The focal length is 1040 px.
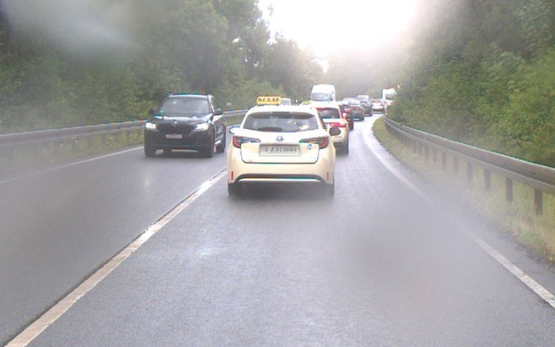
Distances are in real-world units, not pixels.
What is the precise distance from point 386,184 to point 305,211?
14.7 ft

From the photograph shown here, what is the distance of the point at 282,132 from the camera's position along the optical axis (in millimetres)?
16098

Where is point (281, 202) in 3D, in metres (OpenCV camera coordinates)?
(0.06, 0.42, 16.10)

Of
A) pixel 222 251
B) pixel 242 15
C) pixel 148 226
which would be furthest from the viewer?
pixel 242 15

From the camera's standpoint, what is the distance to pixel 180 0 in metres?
61.9

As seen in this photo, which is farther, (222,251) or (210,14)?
(210,14)

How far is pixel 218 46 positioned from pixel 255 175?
5512cm

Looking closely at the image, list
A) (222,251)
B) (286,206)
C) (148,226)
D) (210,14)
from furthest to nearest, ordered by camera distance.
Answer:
1. (210,14)
2. (286,206)
3. (148,226)
4. (222,251)

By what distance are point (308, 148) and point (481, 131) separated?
15.9m

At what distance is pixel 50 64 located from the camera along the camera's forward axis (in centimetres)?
3952

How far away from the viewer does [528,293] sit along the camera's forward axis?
8664 mm

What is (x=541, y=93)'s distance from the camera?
21.3m

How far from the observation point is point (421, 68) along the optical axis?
56.6m

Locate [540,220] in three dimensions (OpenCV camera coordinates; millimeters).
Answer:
(3292, 552, 13016)

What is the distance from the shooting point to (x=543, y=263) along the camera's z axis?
10242 mm

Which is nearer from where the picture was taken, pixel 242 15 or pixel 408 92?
pixel 408 92

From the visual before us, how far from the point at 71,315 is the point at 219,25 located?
58.5 metres

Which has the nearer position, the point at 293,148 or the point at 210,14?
the point at 293,148

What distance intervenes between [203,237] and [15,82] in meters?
28.2

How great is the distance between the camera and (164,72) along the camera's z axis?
195 ft

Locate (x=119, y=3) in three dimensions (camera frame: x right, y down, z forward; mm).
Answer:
(-6907, -7094, 45566)

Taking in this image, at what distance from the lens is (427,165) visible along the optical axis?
2519 cm

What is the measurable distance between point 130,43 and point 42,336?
47103mm
